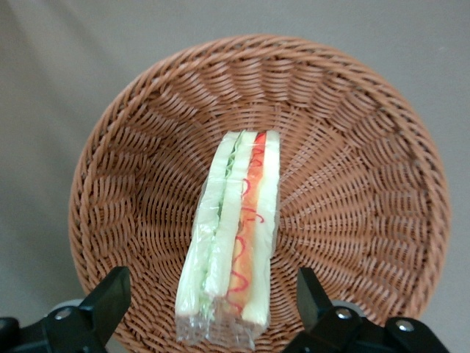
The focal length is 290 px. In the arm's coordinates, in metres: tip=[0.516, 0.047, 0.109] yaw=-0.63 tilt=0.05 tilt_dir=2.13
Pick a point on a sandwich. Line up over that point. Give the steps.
Sandwich: pixel (233, 235)
Where the gripper would land: (215, 271)
Offset right in the image ~ 0.010 m
Offset up in the image ~ 0.018 m
Image right, in the arm's axes = (cos(yaw), sin(yaw)) = (cos(-0.63), sin(-0.63)) = (0.808, -0.589)
Image up, in the arm's axes = (-sin(yaw), cos(yaw)) = (0.589, 0.808)
Move = offset right * image right + offset up * image up = 0.010 * (0.808, -0.589) + 0.018 * (0.589, 0.808) = (0.019, 0.009) m
New position = tip + move = (0.516, 0.047) + (0.019, 0.009) = (0.535, 0.056) m
Distance to move = sqrt(0.019**2 + 0.009**2) = 0.021 m
Already lined up (within 0.02 m)? 0.021 >= 0.02, so no
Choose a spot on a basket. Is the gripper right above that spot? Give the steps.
Basket: pixel (131, 154)
Where the gripper would land: (215, 271)
Offset right in the image ~ -0.079 m
Offset up in the image ~ 0.064 m
Image right, in the arm's axes = (cos(yaw), sin(yaw)) = (cos(-0.63), sin(-0.63)) = (0.808, -0.589)
Image up, in the arm's axes = (-sin(yaw), cos(yaw)) = (0.589, 0.808)
Move = offset right * image right + offset up * image up = -0.079 * (0.808, -0.589) + 0.064 * (0.589, 0.808) = (-0.026, 0.098) m
New position = tip + move = (0.516, 0.047) + (-0.026, 0.098) = (0.490, 0.145) m
Distance to move = sqrt((-0.026)**2 + 0.098**2) = 0.101 m
Lined up (within 0.02 m)? 0.101 >= 0.02, so no
